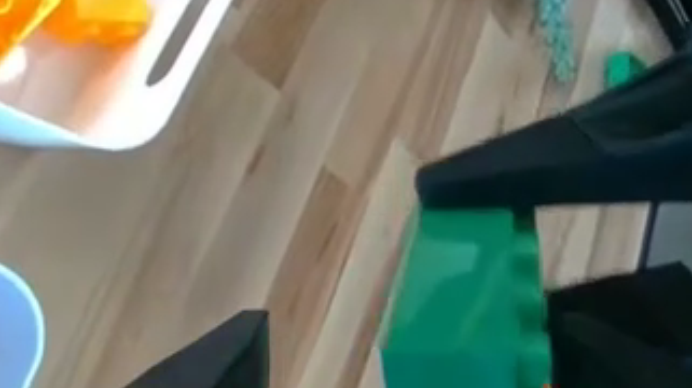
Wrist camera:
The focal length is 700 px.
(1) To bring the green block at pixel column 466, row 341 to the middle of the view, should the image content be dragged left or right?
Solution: left
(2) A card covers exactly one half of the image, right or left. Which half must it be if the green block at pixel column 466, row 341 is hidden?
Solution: right
